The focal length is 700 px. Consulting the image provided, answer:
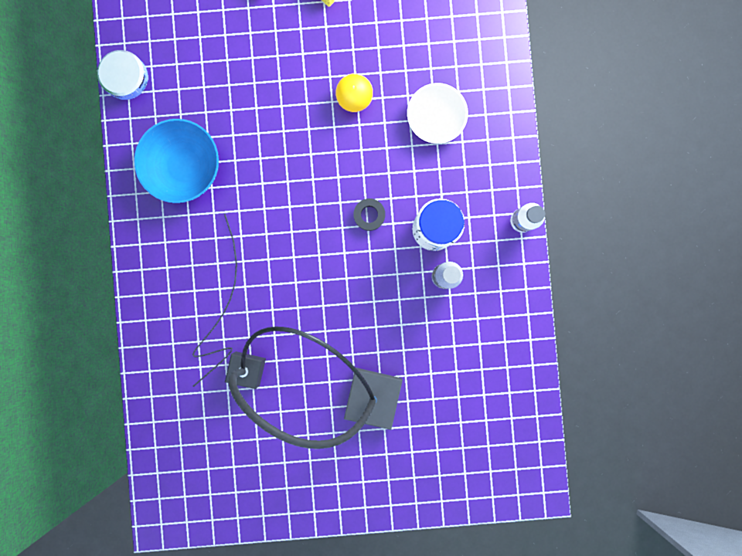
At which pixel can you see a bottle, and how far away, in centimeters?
[528,218], 120.1 centimeters

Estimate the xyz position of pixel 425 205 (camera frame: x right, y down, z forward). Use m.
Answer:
(0.093, -0.123, 1.182)

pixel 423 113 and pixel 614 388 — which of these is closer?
pixel 423 113

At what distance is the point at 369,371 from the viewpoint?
1.284 m

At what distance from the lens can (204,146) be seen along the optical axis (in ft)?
4.253

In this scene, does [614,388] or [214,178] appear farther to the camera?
[614,388]

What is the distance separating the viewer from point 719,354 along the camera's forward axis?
6.710ft

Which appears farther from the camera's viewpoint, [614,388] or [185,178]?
[614,388]

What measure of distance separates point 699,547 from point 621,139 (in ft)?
3.733

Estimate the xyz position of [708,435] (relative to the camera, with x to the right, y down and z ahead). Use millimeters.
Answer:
(991, 462, 2041)

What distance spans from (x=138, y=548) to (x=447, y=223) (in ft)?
2.725

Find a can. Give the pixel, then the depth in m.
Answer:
(122, 75), 1.278 m

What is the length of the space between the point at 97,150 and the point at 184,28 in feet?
2.568

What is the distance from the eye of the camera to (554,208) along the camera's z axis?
2.053 metres

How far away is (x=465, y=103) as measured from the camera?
1.280 metres

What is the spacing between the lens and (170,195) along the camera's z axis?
1285 millimetres

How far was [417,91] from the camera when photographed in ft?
4.200

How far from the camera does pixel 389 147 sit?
1.311 metres

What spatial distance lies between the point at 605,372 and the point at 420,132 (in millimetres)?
1103
